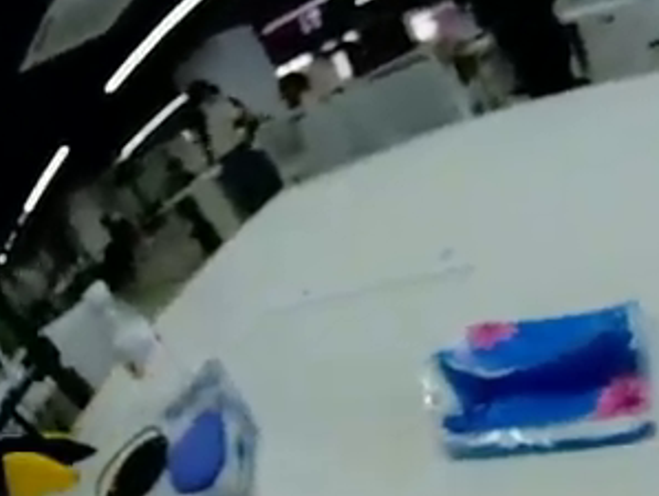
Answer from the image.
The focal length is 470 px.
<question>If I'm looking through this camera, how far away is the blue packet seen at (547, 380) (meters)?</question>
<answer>0.243 m</answer>
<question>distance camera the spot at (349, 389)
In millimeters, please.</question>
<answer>376 mm</answer>
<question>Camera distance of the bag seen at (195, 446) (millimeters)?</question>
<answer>413 mm</answer>
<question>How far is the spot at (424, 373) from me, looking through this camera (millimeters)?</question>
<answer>339 mm</answer>
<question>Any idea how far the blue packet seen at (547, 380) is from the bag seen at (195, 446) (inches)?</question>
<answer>13.1 in</answer>
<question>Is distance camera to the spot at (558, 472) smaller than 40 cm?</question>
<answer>yes</answer>
